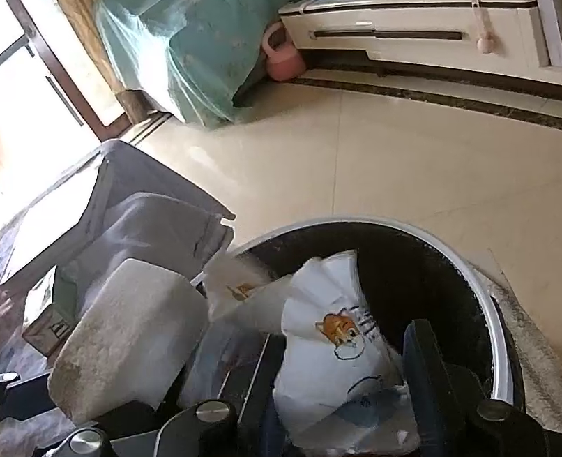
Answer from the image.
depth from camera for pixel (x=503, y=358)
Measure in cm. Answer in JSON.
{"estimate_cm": 12.9}
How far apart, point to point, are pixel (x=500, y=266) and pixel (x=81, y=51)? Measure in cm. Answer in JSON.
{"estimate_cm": 236.5}
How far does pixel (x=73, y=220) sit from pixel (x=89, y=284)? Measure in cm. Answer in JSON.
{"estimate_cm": 9.7}
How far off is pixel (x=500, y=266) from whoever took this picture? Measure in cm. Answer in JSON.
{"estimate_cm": 69.0}
